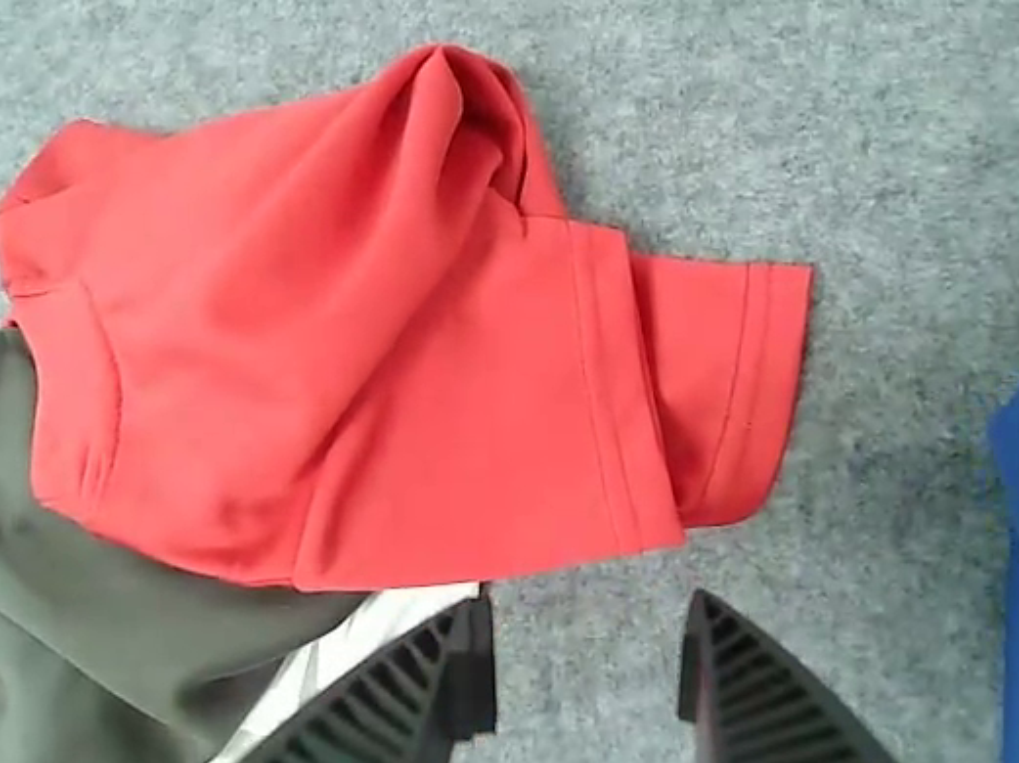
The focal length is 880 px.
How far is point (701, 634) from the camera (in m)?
0.120
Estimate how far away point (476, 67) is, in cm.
25.2
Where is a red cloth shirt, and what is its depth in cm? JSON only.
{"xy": [341, 357], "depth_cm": 22.3}
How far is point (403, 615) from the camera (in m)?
0.253
